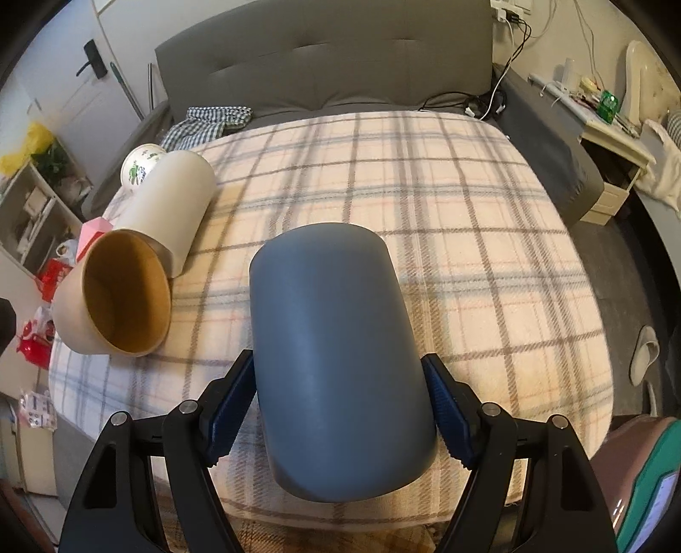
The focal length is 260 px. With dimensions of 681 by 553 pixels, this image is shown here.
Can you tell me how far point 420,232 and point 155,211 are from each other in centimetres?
19.3

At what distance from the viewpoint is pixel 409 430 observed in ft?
0.24

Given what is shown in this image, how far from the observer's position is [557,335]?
0.13 meters

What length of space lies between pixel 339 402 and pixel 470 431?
0.138ft

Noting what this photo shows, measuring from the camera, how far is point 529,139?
18.07 inches

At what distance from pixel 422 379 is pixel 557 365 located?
115 millimetres

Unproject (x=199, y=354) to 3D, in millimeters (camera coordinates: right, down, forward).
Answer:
(-96, 47, 156)

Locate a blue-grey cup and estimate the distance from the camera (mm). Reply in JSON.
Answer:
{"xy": [336, 349], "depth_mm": 82}

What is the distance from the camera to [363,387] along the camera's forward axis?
7.8 cm

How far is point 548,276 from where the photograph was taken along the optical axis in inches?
5.91

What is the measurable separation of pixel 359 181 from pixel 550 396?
0.725 ft

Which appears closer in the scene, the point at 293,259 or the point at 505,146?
the point at 293,259

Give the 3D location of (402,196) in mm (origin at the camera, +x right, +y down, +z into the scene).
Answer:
(50, -72, 200)

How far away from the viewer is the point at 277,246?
10.2 cm

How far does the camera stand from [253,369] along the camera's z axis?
0.10m

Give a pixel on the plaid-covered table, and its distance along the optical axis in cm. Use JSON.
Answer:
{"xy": [468, 212], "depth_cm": 18.5}

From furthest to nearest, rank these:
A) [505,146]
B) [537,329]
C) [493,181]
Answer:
1. [505,146]
2. [493,181]
3. [537,329]

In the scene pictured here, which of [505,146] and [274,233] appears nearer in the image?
[274,233]

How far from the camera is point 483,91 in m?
0.57
